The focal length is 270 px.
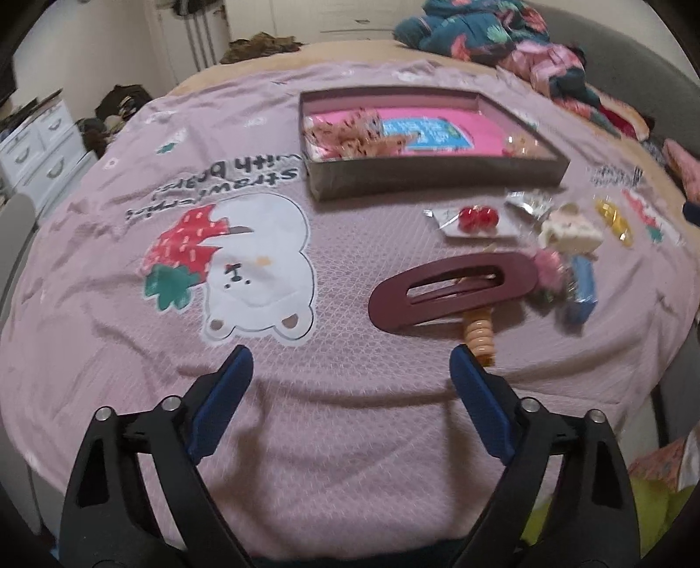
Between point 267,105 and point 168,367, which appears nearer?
point 168,367

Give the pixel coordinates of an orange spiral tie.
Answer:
(479,334)

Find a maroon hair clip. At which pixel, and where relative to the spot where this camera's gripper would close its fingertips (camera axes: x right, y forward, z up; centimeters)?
(455, 286), offset (6.2, 1.8, 3.0)

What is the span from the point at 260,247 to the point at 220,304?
53mm

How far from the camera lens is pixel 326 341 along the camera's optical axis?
0.479 feet

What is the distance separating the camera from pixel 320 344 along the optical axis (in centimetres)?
14.5

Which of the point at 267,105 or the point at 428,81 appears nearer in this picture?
the point at 267,105

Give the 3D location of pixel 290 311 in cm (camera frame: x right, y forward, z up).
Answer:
(-3.5, 15.7, -1.9)

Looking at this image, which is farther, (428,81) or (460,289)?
(428,81)

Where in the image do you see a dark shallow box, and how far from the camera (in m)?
(438, 175), 0.218 m

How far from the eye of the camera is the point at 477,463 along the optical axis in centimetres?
10.5

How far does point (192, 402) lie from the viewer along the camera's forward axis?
0.228ft

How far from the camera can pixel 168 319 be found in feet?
0.509

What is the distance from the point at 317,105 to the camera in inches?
13.26

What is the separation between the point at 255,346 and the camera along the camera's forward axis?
0.470 feet

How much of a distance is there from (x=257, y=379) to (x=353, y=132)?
233 millimetres

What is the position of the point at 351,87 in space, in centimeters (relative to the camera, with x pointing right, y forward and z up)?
(0.2, 32.7, 28.4)

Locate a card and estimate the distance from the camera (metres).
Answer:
[477,219], 0.182 metres

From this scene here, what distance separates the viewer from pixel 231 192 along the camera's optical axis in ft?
0.780

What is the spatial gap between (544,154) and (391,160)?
0.784 feet

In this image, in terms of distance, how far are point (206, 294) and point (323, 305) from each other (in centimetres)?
8.2
